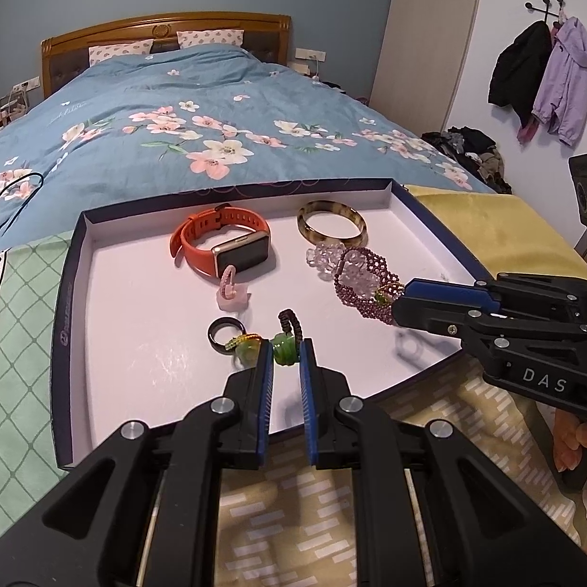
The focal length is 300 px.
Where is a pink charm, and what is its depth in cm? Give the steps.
Pixel: (232, 296)
Edges: (233, 266), (233, 311)
Apparent size = 311 - 266 = 45 px
Real size ≈ 2.9 cm
Distance = focal length × real size / apparent size = 300 × 2.9 / 45 = 19.3 cm
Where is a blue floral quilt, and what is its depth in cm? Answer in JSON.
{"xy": [197, 117], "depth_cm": 64.1}
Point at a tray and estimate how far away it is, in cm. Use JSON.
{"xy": [133, 353], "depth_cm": 15.2}
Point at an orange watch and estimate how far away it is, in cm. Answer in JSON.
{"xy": [250, 249], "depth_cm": 19.8}
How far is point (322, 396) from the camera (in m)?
0.09
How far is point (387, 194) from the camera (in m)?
0.29
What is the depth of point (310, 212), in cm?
26.9
